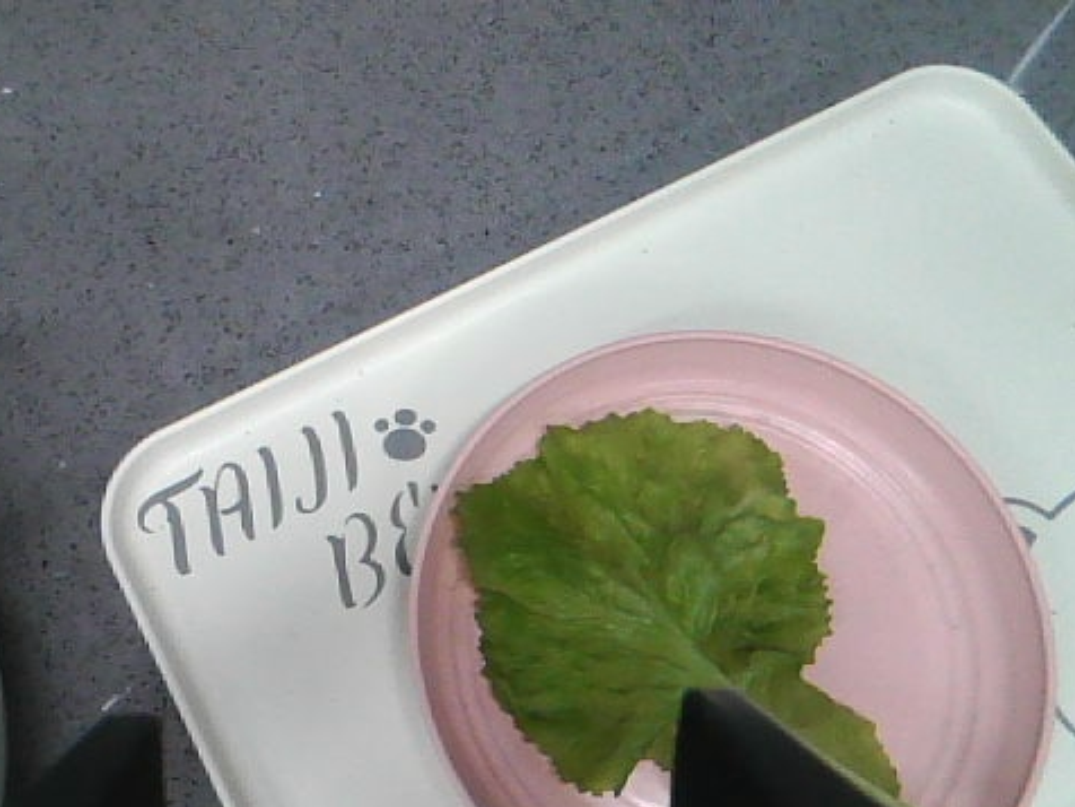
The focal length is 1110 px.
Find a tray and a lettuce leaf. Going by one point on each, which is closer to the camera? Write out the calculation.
Tray: at (918, 236), depth ≈ 41.6 cm
Lettuce leaf: at (642, 554), depth ≈ 36.2 cm
Compare the depths: 36.2 < 41.6
Closer to the camera: lettuce leaf
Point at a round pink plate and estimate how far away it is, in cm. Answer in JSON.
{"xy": [938, 649], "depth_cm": 37.1}
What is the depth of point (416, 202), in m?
0.427
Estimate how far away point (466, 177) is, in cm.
43.0
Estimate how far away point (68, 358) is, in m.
0.406
